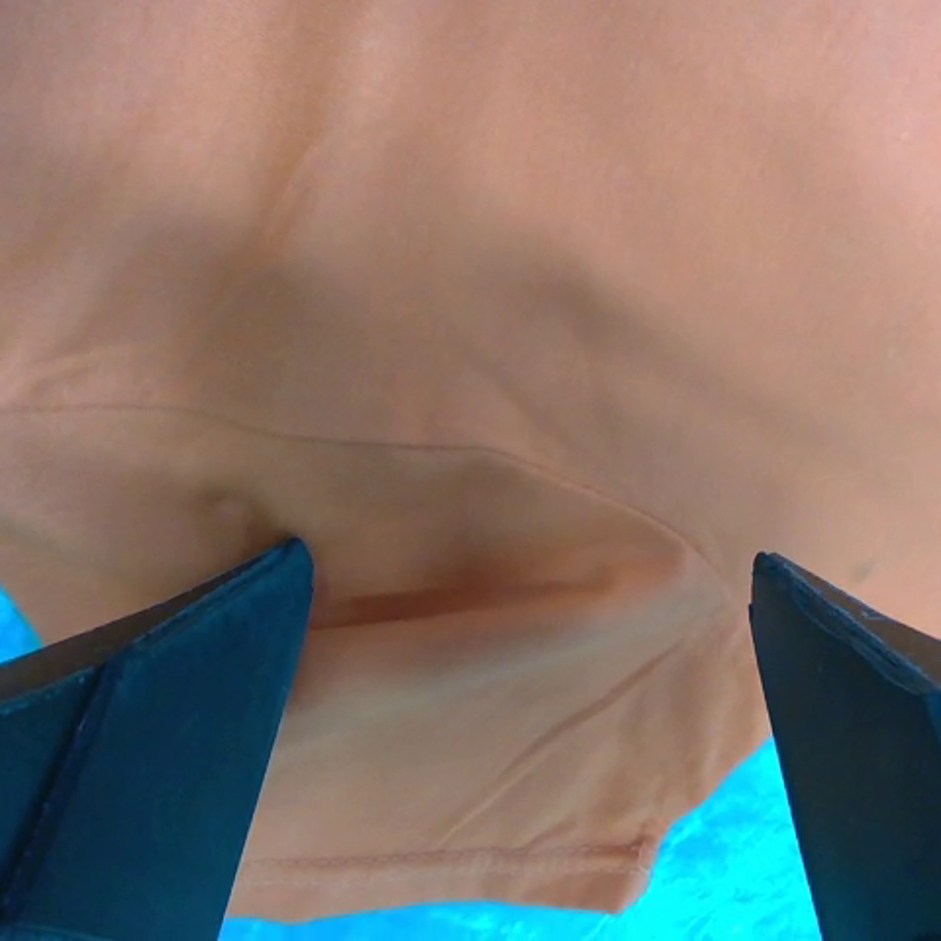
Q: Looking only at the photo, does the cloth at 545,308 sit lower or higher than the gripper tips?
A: higher
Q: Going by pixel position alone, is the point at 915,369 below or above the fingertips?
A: above
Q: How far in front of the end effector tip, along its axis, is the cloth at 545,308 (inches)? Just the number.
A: 1.6
